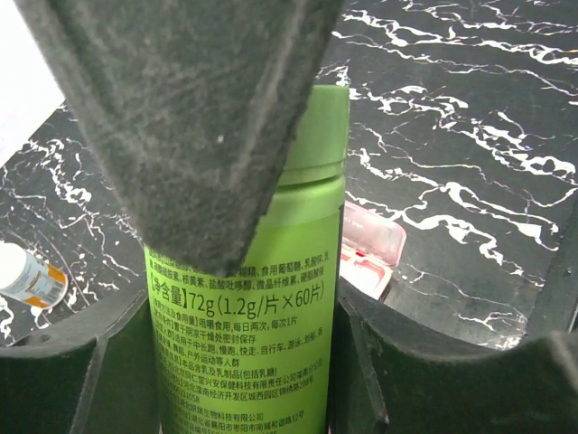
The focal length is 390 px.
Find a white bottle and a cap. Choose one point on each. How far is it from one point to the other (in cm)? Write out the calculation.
White bottle: pixel (16, 275), depth ≈ 40.1 cm
Cap: pixel (320, 145), depth ≈ 7.6 cm
Gap in the image plane ≈ 26.5 cm
Depth gap = 40.1 - 7.6 = 32.5 cm
Straight-line distance = sqrt(gap in the image plane^2 + depth gap^2) = sqrt(26.5^2 + 32.5^2) = 41.9 cm
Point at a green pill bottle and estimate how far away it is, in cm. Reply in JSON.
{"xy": [242, 325], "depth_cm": 8.1}
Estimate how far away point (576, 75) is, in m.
0.429
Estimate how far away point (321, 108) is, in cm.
7.4
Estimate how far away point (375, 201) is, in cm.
41.9
